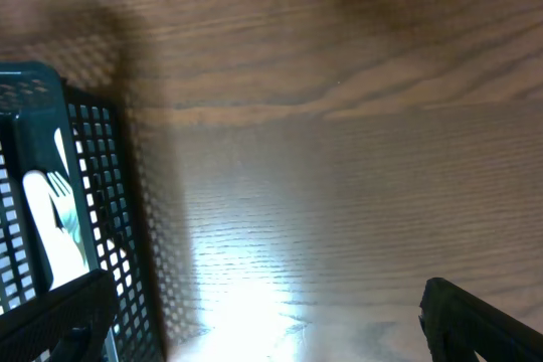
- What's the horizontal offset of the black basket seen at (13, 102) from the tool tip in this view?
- left 202 millimeters
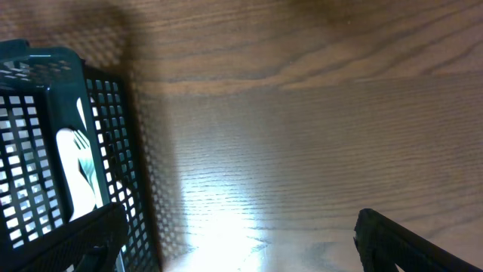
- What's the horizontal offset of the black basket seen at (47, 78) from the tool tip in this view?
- left 207 millimeters
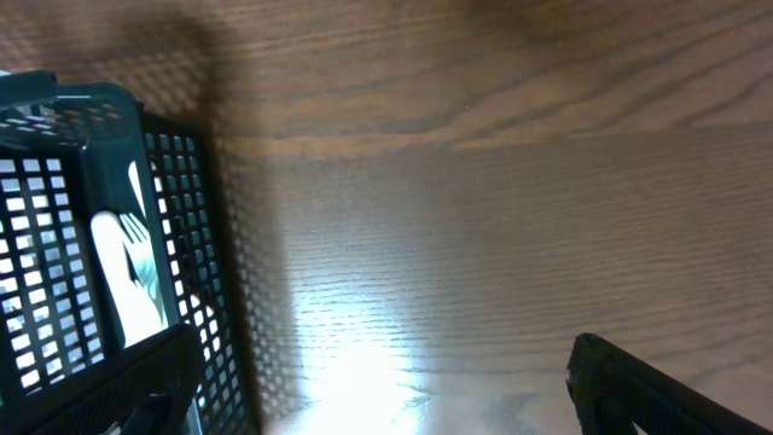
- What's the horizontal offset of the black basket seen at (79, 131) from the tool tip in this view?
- left 204 millimeters
